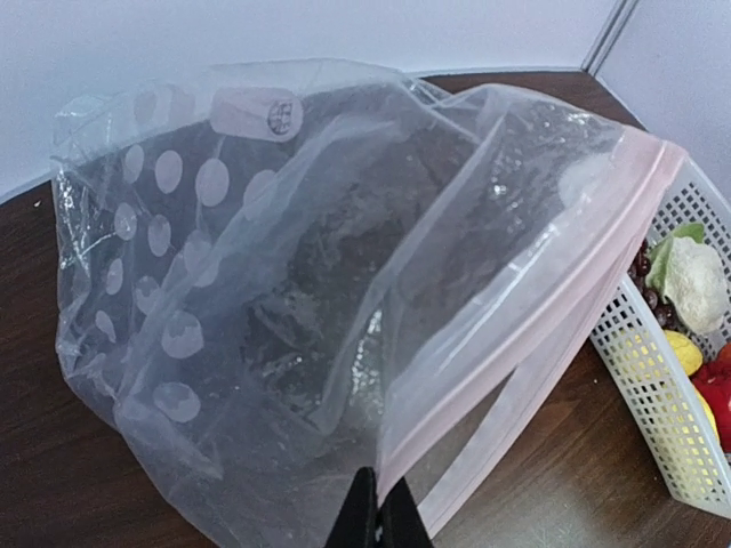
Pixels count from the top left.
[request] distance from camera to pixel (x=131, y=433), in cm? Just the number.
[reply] 22.3
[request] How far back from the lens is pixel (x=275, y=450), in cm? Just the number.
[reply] 23.3
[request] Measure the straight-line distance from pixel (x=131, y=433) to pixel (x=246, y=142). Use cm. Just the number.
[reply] 25.7
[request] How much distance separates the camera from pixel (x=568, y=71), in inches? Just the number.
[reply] 22.9
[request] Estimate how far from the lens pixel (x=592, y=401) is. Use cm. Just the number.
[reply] 29.1
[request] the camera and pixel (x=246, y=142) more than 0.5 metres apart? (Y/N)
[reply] N
